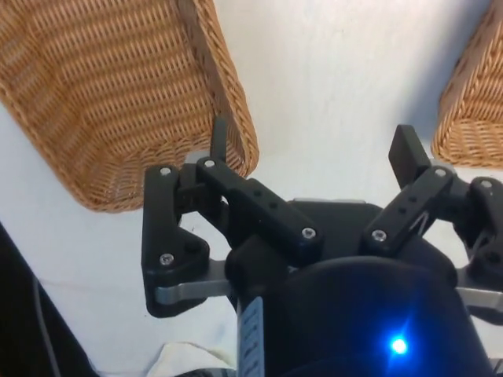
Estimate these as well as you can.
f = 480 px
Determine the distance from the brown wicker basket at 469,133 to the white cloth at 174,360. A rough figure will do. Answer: 62 cm
